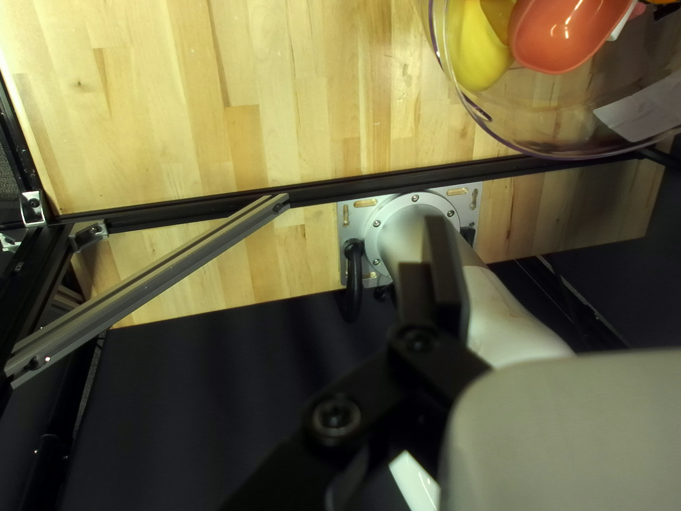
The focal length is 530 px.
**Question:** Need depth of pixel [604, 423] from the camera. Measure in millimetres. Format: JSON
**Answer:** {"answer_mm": 66}

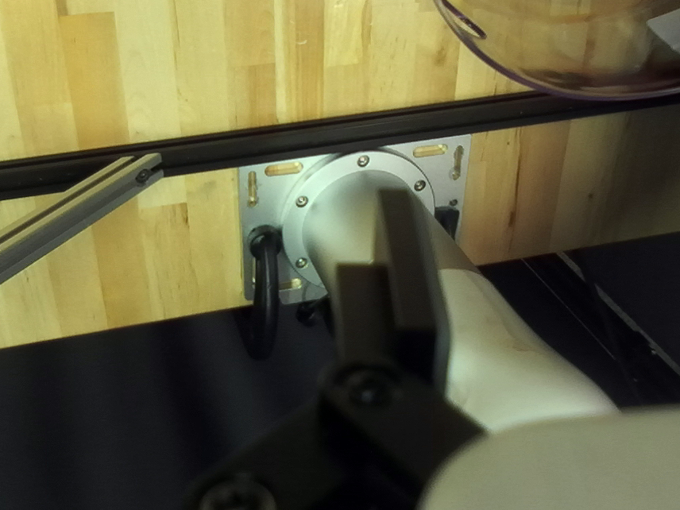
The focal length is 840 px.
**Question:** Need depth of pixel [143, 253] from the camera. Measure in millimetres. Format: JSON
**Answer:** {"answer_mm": 635}

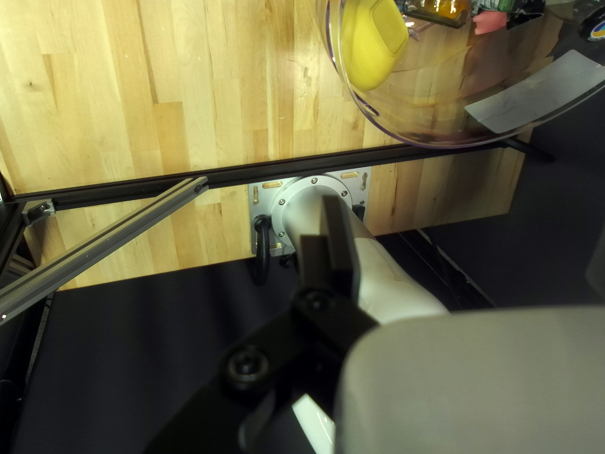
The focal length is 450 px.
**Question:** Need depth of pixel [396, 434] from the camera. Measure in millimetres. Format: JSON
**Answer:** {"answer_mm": 63}

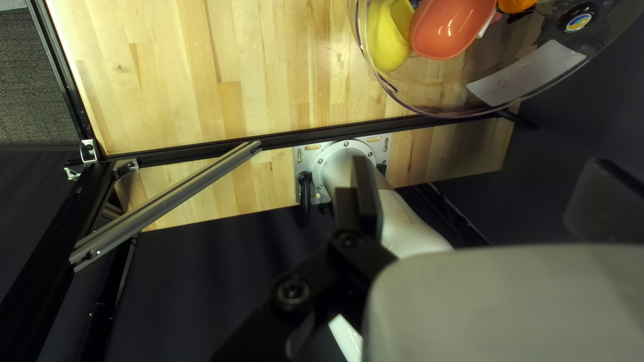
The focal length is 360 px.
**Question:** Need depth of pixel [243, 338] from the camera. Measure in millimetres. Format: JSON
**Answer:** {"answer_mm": 84}

